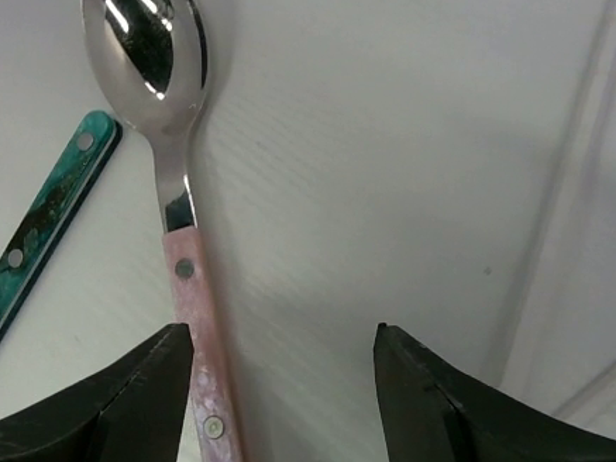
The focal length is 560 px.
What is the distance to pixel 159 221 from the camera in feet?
0.580

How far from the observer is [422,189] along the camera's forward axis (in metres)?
0.156

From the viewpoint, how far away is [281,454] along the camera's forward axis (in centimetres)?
15.3

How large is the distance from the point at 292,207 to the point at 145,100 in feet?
0.187

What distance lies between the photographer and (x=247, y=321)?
0.533 ft

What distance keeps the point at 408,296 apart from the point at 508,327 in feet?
0.087

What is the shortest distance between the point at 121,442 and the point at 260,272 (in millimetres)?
82

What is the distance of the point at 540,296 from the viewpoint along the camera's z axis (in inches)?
5.63

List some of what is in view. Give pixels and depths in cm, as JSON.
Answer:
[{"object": "pink-handled silver spoon", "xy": [203, 390], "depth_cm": 15.8}]

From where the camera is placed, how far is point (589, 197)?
0.144m

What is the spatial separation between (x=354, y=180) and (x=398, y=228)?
1.9cm

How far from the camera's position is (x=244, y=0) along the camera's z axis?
0.183m

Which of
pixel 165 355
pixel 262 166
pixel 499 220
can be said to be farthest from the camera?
pixel 262 166

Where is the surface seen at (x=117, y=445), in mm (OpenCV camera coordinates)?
(-30, 34, 86)

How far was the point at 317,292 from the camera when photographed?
0.520 feet

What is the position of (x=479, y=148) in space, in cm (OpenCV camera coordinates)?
(4.6, -2.2, 15.4)

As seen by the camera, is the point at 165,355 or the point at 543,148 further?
the point at 543,148

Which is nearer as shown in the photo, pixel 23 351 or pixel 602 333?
pixel 602 333
